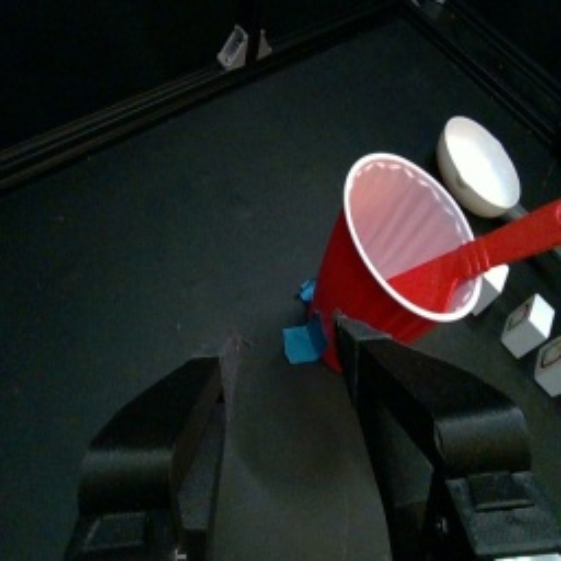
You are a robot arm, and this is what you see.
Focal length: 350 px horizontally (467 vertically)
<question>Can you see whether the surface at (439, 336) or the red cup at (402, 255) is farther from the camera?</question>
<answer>The surface at (439, 336).</answer>
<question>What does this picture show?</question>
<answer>A robot gripper is over a dark surface near a cup with a utensil in it, a bowl and some small blocks.</answer>
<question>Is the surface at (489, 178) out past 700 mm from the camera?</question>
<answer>No.</answer>
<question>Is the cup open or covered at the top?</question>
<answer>Open at the top</answer>
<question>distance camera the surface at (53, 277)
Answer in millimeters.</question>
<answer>Roughly 266 mm.</answer>
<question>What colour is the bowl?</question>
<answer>The bowl is white.</answer>
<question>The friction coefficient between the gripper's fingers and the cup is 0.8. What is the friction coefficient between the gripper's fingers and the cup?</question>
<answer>The friction coefficient is 0.8.</answer>
